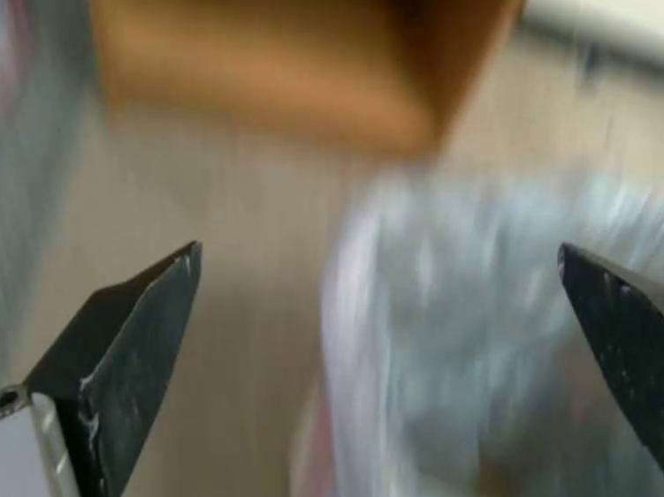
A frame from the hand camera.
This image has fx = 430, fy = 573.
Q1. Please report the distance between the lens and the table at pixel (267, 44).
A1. 52.8 cm.

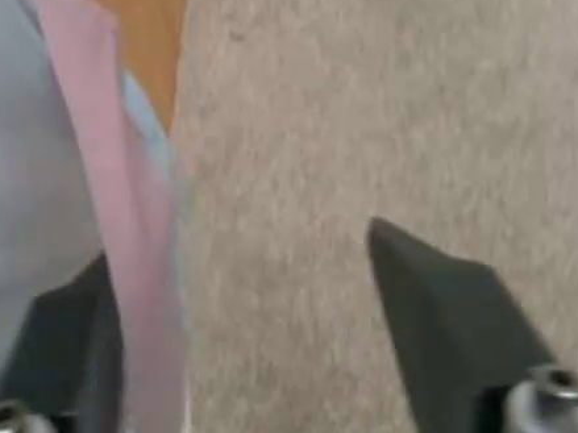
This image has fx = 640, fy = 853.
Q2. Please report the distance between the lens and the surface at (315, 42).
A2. 55.1 cm.

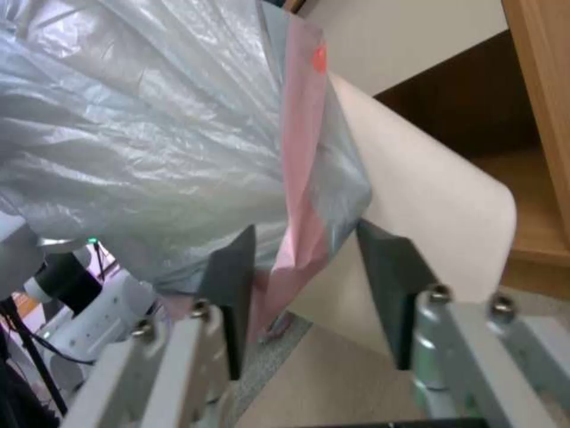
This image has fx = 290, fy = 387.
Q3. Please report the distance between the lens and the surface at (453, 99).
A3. 69.7 cm.

